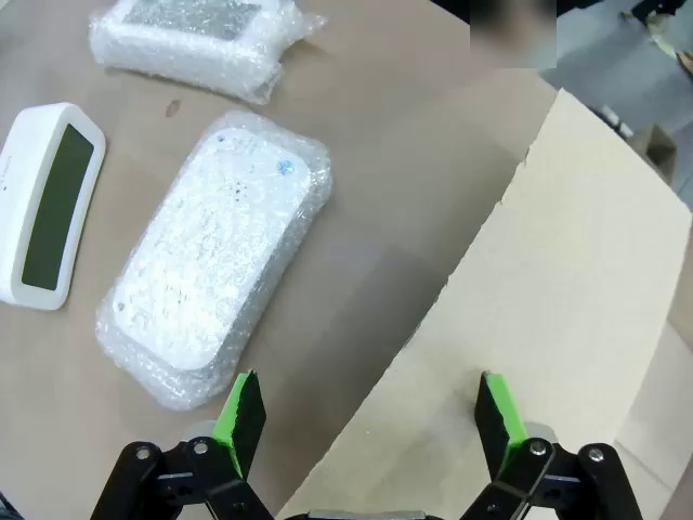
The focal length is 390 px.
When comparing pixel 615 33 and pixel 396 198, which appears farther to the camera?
pixel 615 33

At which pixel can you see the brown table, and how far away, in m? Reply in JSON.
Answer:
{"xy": [357, 163], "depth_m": 0.272}

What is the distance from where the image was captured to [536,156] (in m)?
0.168

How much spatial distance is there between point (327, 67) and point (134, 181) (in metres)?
0.172

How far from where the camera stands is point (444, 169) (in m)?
0.278

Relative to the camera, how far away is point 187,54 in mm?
231

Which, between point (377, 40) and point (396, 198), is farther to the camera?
point (377, 40)

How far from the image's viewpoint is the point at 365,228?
0.868 ft

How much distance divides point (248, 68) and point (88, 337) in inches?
8.48

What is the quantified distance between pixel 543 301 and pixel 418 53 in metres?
0.244

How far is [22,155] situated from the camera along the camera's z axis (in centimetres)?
17.9

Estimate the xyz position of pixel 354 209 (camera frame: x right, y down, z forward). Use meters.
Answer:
(0.006, -0.041, 0.266)

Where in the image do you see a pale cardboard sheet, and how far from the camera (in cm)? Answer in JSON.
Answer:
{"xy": [563, 282], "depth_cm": 15.5}

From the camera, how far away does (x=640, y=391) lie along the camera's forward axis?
0.264 metres

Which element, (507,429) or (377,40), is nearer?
(507,429)

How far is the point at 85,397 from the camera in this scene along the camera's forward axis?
0.225m

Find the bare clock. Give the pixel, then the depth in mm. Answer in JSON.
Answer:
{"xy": [50, 206], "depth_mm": 200}

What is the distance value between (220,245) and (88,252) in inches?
5.03

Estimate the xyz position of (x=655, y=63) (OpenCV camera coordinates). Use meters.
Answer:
(1.697, -1.132, 1.443)

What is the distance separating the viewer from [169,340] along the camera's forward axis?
0.623 ft
